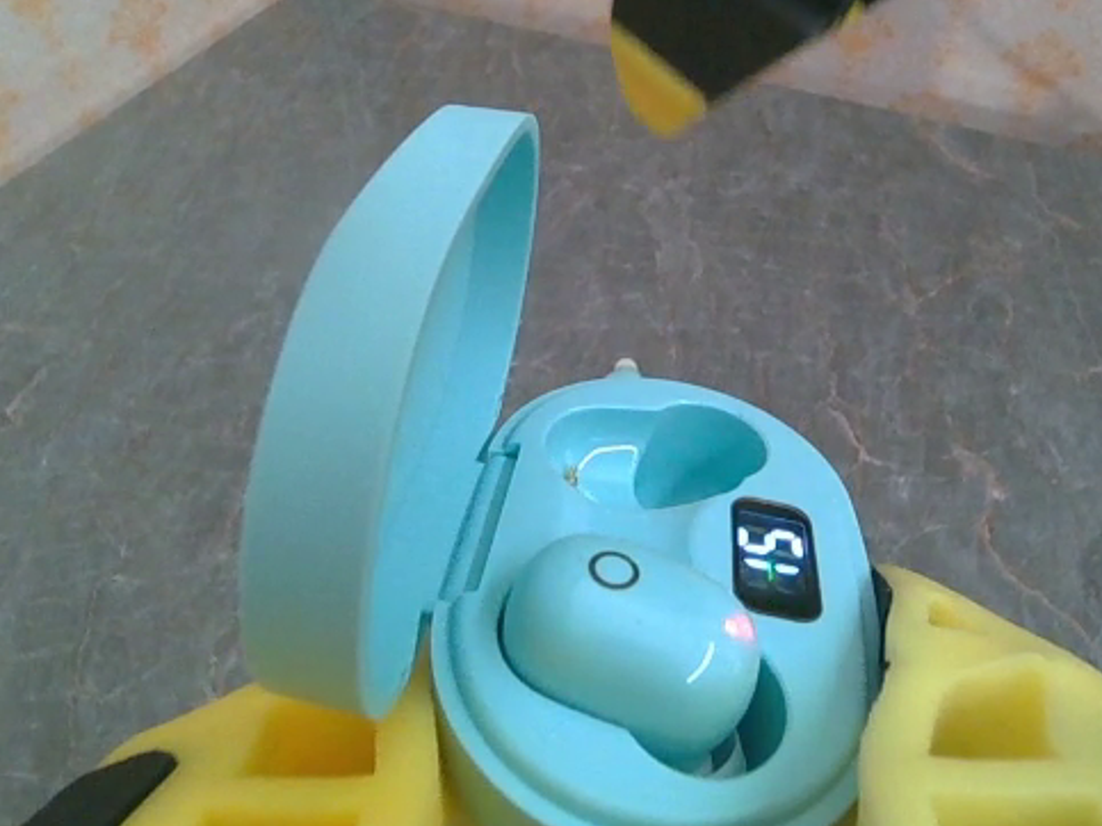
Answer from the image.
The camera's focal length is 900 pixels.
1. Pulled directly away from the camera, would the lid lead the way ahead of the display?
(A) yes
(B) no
B
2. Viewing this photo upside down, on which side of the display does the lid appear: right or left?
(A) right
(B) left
A
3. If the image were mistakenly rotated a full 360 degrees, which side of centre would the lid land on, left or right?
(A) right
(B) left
B
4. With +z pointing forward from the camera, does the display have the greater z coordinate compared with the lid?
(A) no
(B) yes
B
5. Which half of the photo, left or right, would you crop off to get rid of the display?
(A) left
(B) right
B
